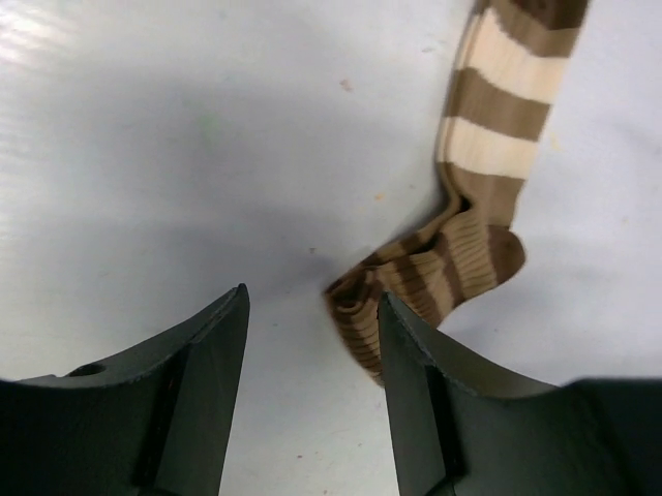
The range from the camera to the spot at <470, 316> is 11 in.
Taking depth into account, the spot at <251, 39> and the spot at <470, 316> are 8 in apart.
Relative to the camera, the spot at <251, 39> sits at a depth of 6 in.
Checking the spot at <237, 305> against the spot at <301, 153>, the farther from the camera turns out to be the spot at <301, 153>.
